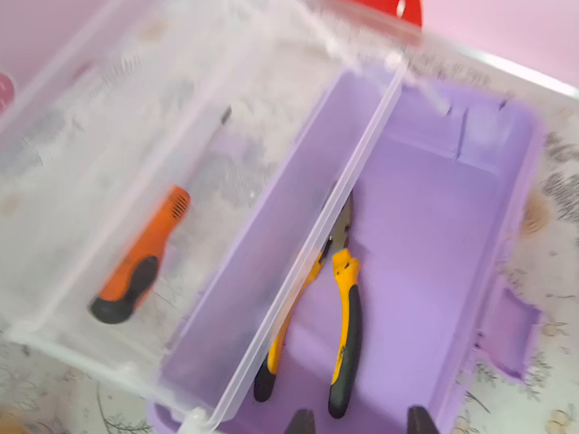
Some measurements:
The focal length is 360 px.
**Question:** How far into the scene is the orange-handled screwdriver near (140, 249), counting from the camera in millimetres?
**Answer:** 233

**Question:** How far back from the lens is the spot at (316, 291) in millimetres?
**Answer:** 288

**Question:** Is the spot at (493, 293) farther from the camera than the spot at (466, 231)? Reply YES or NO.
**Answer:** NO

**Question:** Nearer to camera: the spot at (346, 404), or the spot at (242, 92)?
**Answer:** spot at (346, 404)

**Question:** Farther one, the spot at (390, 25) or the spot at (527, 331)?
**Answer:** spot at (390, 25)

